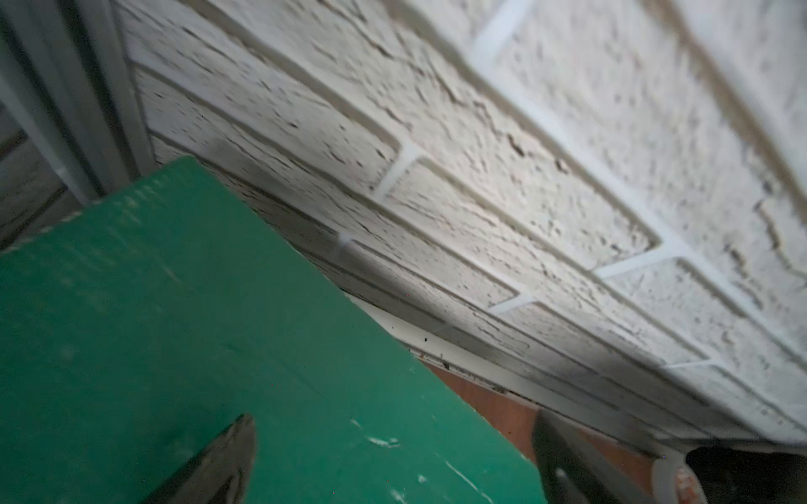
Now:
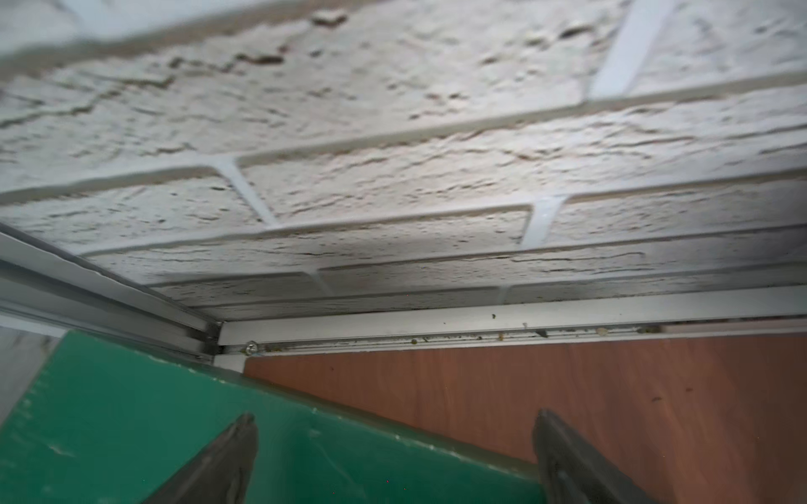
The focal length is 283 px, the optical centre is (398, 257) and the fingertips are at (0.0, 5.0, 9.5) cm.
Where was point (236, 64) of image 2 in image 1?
[503, 135]
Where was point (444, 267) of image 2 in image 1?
[434, 293]
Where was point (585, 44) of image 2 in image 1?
[613, 254]
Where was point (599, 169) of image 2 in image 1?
[561, 298]
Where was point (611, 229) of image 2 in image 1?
[532, 327]
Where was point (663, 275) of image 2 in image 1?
[523, 362]
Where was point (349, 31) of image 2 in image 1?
[561, 177]
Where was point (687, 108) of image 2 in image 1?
[610, 298]
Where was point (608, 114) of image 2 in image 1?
[589, 281]
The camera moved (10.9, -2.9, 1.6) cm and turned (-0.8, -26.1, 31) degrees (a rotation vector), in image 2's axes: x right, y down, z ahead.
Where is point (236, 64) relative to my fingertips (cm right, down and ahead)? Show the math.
Same point in image 1: (503, 135)
Lens distortion: small
Corrected for the turn = (503, 135) rotated by (0.8, 26.1, -31) degrees = (571, 11)
Disparity in x = 571 - 236 = 335 px
Pixels from centre = 571 - 398 = 173 px
Depth = (focal length * move right - pixels from centre * move ahead) / disparity = (283 * 10.9 - 173 * 1.6) / 335 = (3084.7 - 276.8) / 335 = 2807.9 / 335 = 8.4 cm
Right of the camera: about -4.8 cm
Down from the camera: about -5.4 cm
Offset = (right, down, depth) - fingertips = (-4.8, -5.4, 8.4) - (0.0, 5.0, 9.5) = (-4.8, -10.4, -1.1) cm
Between the fingers? no
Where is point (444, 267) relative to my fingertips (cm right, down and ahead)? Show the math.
Same point in image 1: (434, 293)
Lens distortion: small
Corrected for the turn = (434, 293) rotated by (0.8, 26.1, -31) degrees = (593, 228)
Disparity in x = 593 - 444 = 149 px
Pixels from centre = 593 - 398 = 195 px
Depth = (focal length * move right - pixels from centre * move ahead) / disparity = (283 * 10.9 - 195 * 1.6) / 149 = (3084.7 - 312) / 149 = 2772.7 / 149 = 18.6 cm
Right of the camera = (x - centre x) * depth / focal length = (444 - 398) * 18.6 / 283 = 3.0 cm
Down from the camera = (y - centre y) * depth / focal length = (267 - 257) * 18.6 / 283 = 0.7 cm
Offset = (right, down, depth) - fingertips = (3.0, 0.7, 18.6) - (0.0, 5.0, 9.5) = (3.0, -4.3, 9.1) cm
Between the fingers? no
